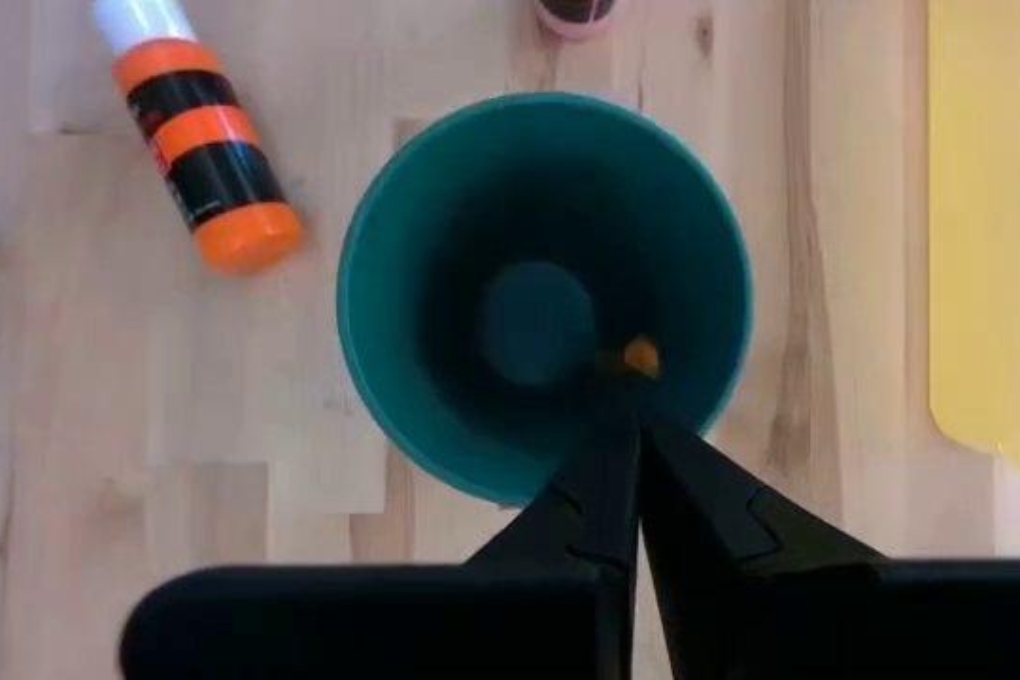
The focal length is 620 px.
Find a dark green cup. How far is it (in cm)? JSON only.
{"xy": [543, 246], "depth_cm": 22.8}
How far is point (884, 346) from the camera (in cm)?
26.7
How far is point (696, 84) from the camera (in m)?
0.258
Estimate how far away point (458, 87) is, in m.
0.245
